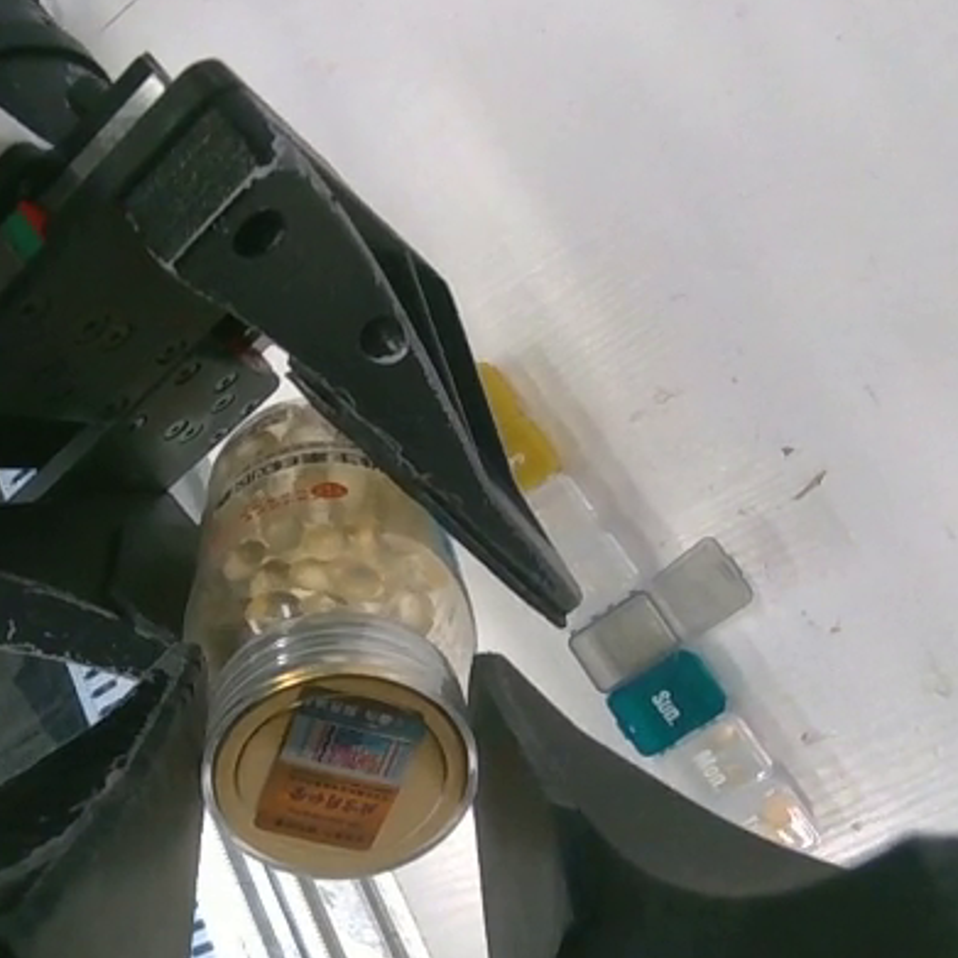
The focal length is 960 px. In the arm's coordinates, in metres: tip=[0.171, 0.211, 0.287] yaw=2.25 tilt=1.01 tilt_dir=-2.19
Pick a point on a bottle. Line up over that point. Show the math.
Bottle: at (331, 621)
Where the gripper would land: (603, 642)
Offset right in the image ≈ 0.002 m
Offset up in the image ≈ 0.007 m
Image right, in the arm's axes = (cos(yaw), sin(yaw)) = (cos(2.25), sin(2.25)) = (-0.628, 0.778)
Image up, in the arm's axes = (-sin(yaw), cos(yaw)) = (-0.778, -0.628)
Move = offset right × image right + offset up × image up = 0.002 × (-0.628, 0.778) + 0.007 × (-0.778, -0.628) = (-0.007, -0.003) m
Target = tip + move = (0.171, 0.211) + (-0.007, -0.003) = (0.164, 0.208) m
Distance to move = √((-0.007)² + (-0.003)²) = 0.008 m
Lined up before the move (within 0.02 m)? 0.008 < 0.02, so yes
